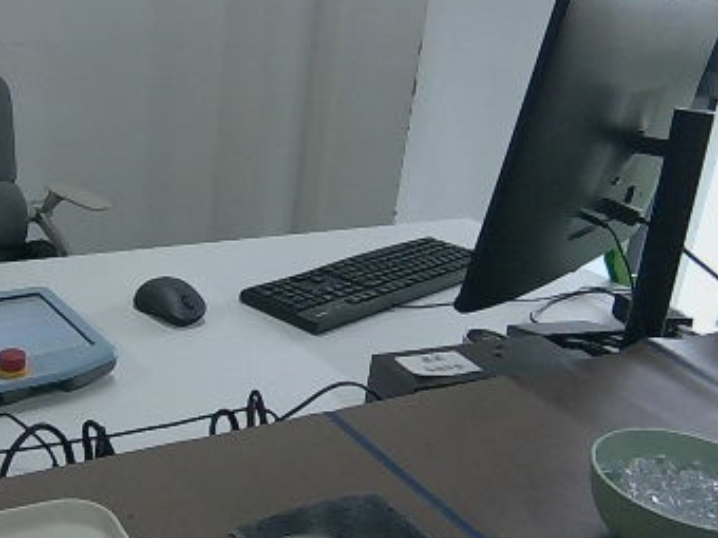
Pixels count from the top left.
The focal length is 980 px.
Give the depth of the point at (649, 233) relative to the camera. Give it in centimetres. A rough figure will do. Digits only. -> 114
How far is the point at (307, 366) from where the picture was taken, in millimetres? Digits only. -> 1158
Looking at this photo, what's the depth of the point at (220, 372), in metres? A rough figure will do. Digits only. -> 1.11
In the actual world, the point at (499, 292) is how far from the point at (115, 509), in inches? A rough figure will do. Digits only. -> 20
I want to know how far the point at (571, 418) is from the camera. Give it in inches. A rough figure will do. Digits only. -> 35
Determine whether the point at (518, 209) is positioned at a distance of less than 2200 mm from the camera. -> yes
